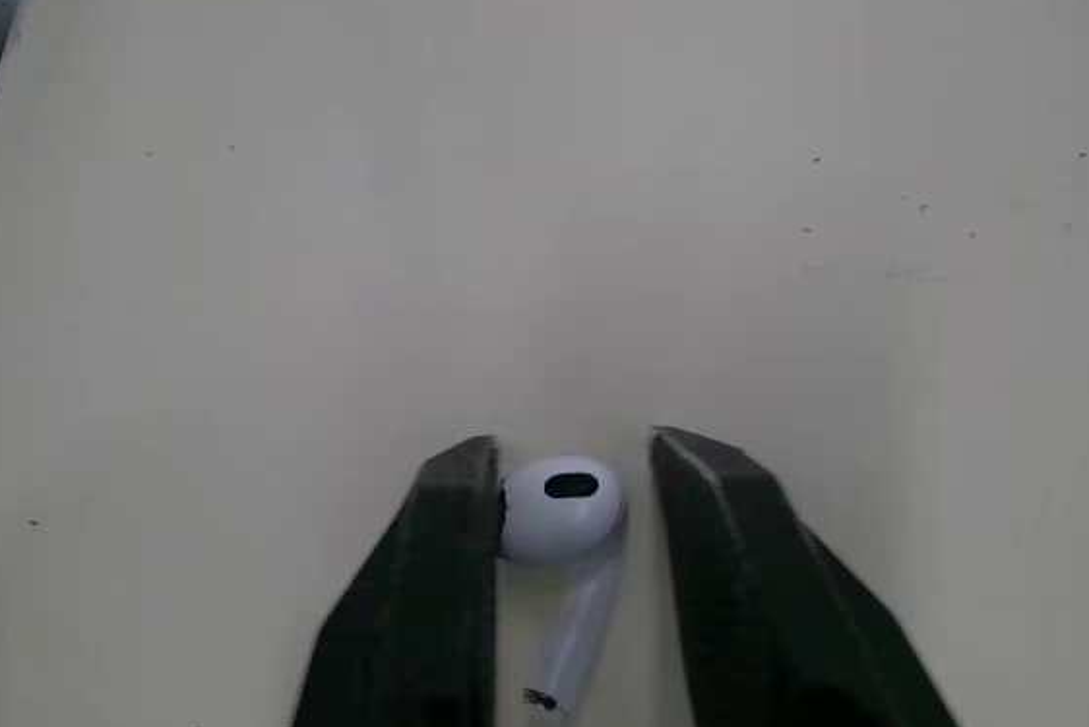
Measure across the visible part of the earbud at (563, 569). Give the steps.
True size: about 3.2 cm
Opposite edges: (563, 456), (563, 714)
Apparent size = 714 - 456 = 258 px
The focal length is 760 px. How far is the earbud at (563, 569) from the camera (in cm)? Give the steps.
Depth = focal length * true size / apparent size = 760 * 3.2 / 258 = 9.4 cm
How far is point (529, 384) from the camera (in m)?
0.106
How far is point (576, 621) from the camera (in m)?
0.097
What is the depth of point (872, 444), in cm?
10.3
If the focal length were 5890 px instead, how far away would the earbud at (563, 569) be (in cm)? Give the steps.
Depth = focal length * true size / apparent size = 5890 * 3.2 / 258 = 73.1 cm
